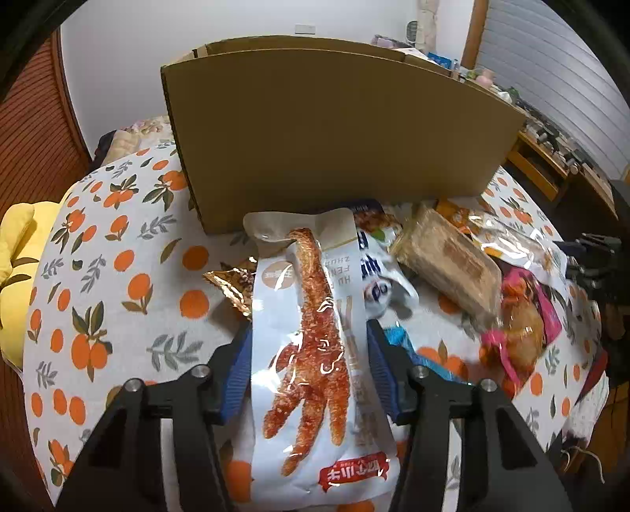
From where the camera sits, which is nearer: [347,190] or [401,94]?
[401,94]

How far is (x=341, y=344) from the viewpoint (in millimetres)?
109

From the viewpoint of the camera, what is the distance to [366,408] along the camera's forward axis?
0.09 metres

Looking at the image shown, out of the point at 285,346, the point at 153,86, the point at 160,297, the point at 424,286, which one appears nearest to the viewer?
the point at 285,346

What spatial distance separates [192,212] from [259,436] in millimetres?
170

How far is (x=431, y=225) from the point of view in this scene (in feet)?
0.50

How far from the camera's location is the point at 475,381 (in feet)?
0.39

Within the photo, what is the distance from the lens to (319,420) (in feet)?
0.29

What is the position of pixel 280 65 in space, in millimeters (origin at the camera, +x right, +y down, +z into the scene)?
(-15, -90, 83)

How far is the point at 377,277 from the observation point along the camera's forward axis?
136 millimetres

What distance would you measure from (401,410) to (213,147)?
14.3cm

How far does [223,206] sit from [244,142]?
0.158 feet

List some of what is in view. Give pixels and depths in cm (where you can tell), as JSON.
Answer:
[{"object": "gold wrapper", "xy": [236, 284], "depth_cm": 13.0}, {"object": "open cardboard box", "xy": [335, 138], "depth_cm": 13.0}, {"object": "clear-wrapped brown cake bar", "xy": [449, 268]}, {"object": "pink packet", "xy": [524, 327]}]

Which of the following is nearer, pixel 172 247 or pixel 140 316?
pixel 140 316

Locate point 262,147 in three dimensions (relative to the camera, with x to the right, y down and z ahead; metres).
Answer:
(-0.028, -0.063, 0.121)

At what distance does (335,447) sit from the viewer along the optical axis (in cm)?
8.2

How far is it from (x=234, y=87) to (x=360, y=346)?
13.7cm

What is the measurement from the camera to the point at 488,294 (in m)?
0.14
